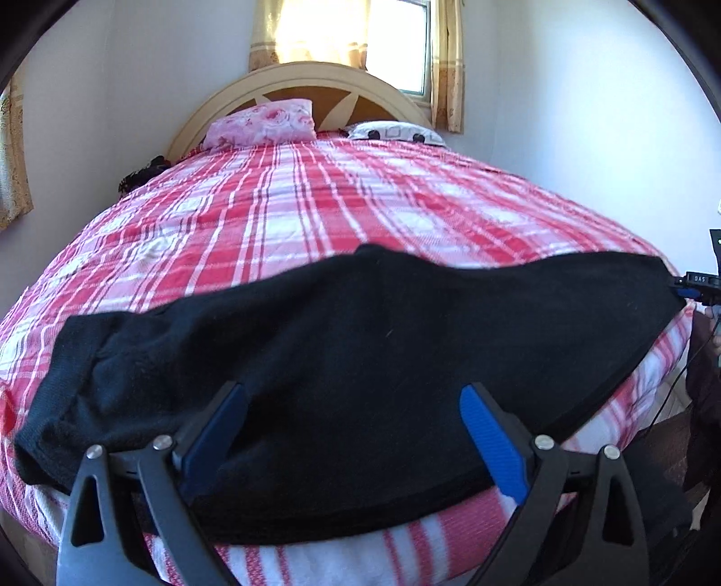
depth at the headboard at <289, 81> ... 1.271 m
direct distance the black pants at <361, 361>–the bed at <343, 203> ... 0.292 m
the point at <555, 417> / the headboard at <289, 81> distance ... 1.951 m
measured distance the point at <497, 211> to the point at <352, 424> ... 0.430 m
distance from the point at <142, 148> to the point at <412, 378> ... 2.118 m
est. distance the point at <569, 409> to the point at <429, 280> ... 0.131 m
